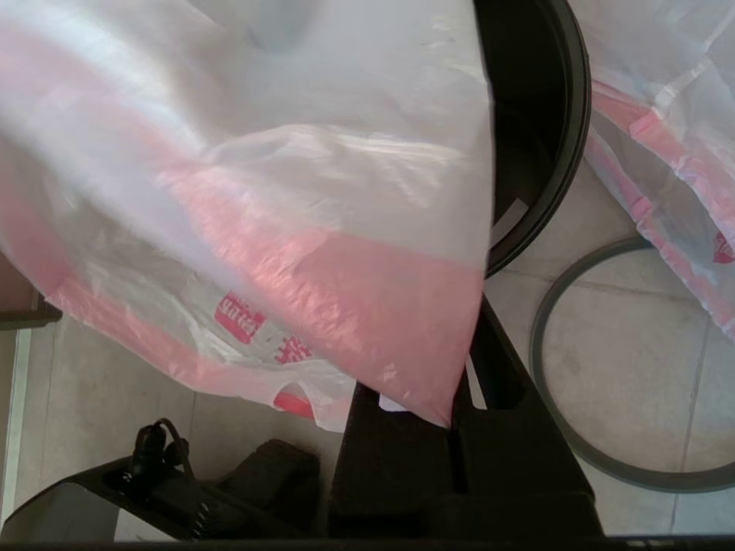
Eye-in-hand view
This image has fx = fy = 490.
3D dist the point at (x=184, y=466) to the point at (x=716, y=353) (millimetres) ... 546
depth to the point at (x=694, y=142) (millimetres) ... 312
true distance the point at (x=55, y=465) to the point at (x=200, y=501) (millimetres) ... 558
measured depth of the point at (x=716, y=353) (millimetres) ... 467
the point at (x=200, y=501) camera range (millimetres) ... 458
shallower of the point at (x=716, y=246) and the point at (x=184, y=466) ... point at (x=716, y=246)
